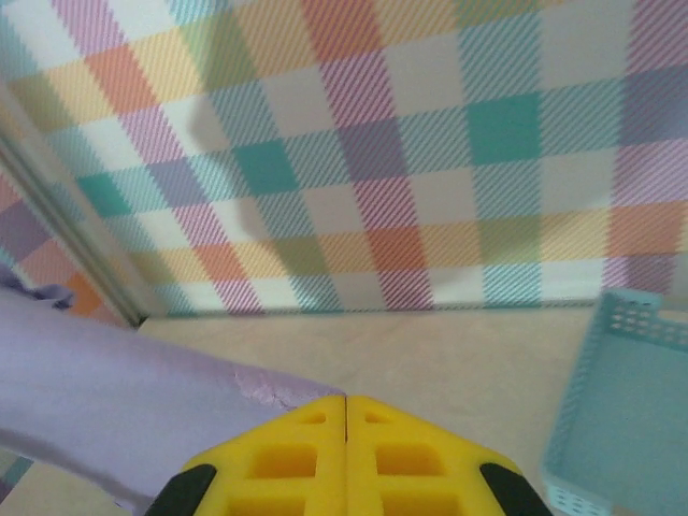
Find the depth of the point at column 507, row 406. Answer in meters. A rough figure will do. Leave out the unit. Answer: 0.56
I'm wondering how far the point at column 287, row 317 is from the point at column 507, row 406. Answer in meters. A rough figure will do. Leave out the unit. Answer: 0.43
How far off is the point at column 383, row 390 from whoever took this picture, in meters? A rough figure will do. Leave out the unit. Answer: 0.63
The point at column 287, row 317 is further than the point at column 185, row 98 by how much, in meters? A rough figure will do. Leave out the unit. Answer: 0.21
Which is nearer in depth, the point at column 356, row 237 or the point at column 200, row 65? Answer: point at column 200, row 65
